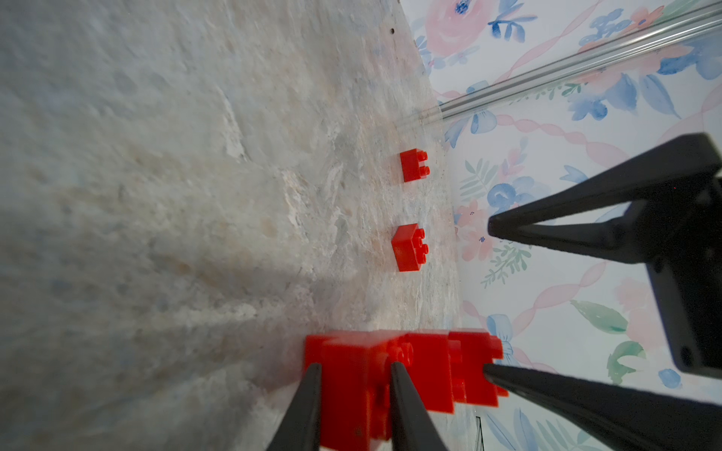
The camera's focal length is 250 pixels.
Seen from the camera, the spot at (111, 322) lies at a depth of 6.1 centimeters.
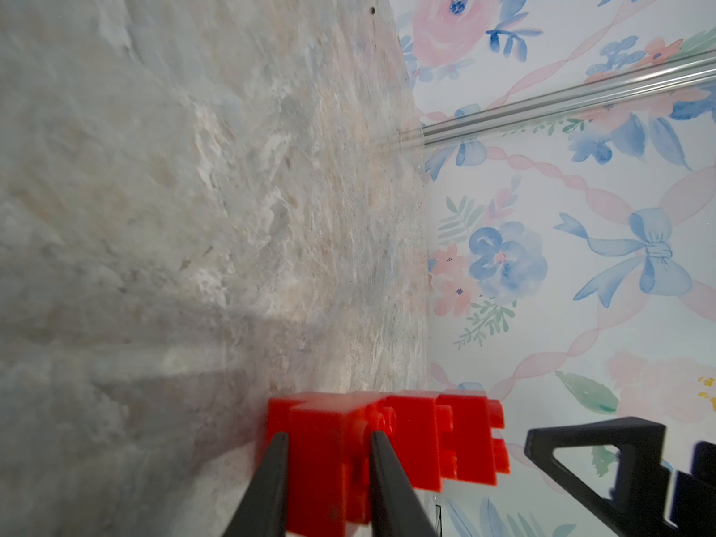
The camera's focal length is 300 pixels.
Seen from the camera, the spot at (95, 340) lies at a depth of 6.2 centimeters.
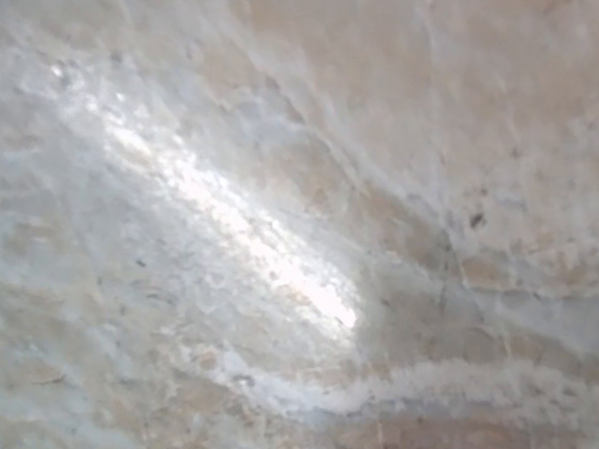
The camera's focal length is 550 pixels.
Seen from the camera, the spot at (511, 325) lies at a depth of 8.1 centimeters.
